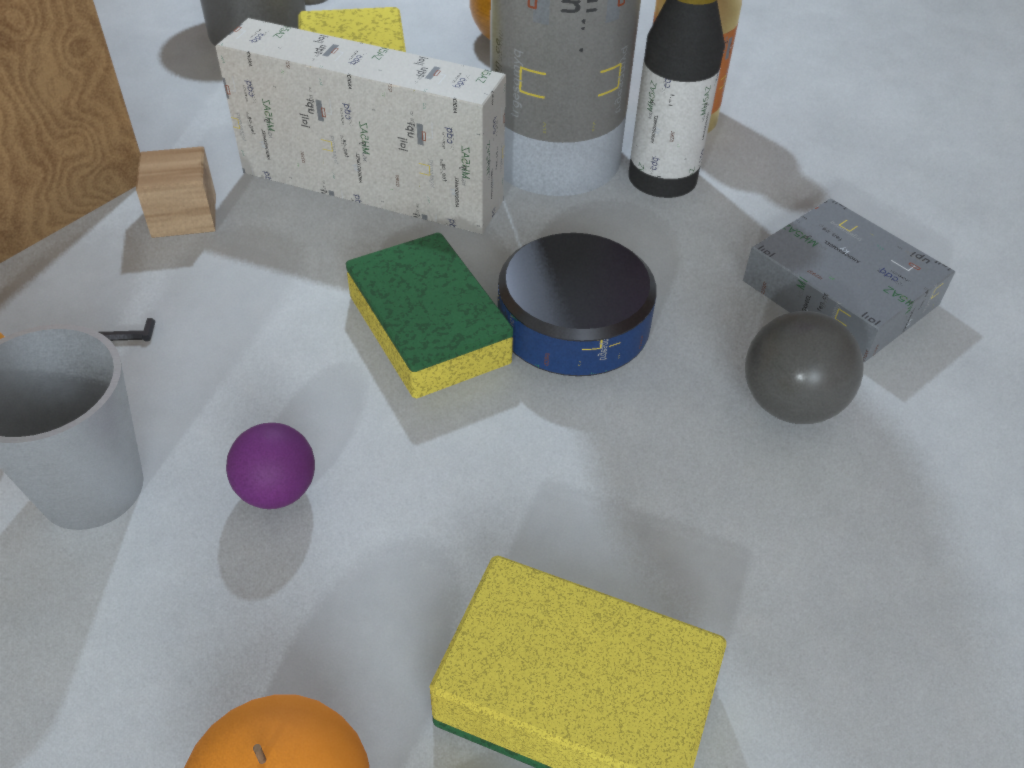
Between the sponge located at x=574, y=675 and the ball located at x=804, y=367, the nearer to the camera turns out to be the sponge.
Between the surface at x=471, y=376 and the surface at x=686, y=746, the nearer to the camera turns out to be the surface at x=686, y=746.
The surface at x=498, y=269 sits 57 cm from the camera.
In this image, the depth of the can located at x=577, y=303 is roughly 50 cm.
